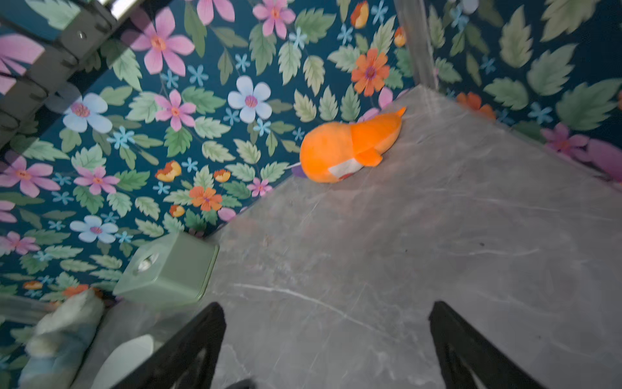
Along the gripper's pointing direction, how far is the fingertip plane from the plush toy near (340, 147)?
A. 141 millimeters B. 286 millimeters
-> B
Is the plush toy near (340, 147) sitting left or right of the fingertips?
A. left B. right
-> B
